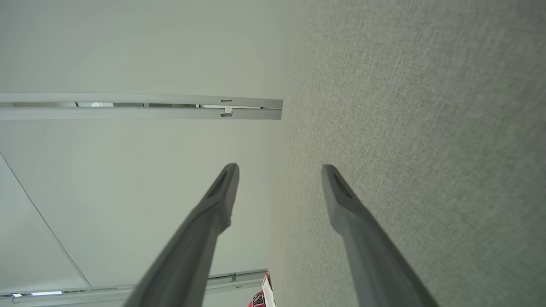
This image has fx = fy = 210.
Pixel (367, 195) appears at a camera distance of 15.9cm.
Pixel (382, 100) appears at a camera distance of 14.0cm.
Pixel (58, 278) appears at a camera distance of 84.6cm.
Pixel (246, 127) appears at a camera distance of 76.5cm.
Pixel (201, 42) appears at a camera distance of 61.4cm.
